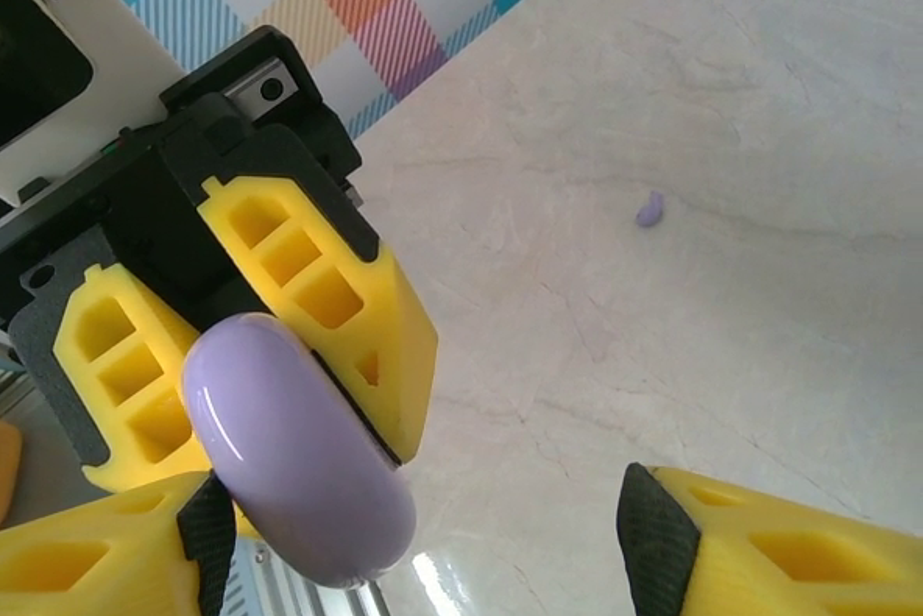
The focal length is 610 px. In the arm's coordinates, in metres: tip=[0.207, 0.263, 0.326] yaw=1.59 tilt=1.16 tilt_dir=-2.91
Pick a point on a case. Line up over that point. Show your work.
Case: at (297, 448)
Spot straight below the gripper: below the picture
Error right in the picture ≈ -0.014 m
Error up in the picture ≈ 0.005 m
Picture right, in the arm's axes = (cos(yaw), sin(yaw)) = (cos(1.59), sin(1.59)) = (-0.019, 1.000)
Picture up, in the arm's axes = (-sin(yaw), cos(yaw)) = (-1.000, -0.019)
Move = error right × picture right + error up × picture up = -0.014 × (-0.019, 1.000) + 0.005 × (-1.000, -0.019) = (-0.005, -0.014) m
New position = tip + move = (0.207, 0.263) + (-0.005, -0.014) = (0.202, 0.249) m
Length of the move = √((-0.005)² + (-0.014)²) = 0.015 m
Already lined up (within 0.02 m)? 0.015 < 0.02, so yes
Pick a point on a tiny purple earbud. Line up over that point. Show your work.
Tiny purple earbud: at (652, 211)
Spot straight below the gripper: below the picture
Error right in the picture ≈ 0.048 m
Error up in the picture ≈ 0.297 m
Picture right, in the arm's axes = (cos(yaw), sin(yaw)) = (cos(1.59), sin(1.59)) = (-0.019, 1.000)
Picture up, in the arm's axes = (-sin(yaw), cos(yaw)) = (-1.000, -0.019)
Move = error right × picture right + error up × picture up = 0.048 × (-0.019, 1.000) + 0.297 × (-1.000, -0.019) = (-0.298, 0.042) m
New position = tip + move = (0.207, 0.263) + (-0.298, 0.042) = (-0.091, 0.305) m
Length of the move = √((-0.298)² + 0.042²) = 0.301 m
Already lined up (within 0.02 m)? 0.301 ≥ 0.02, so no
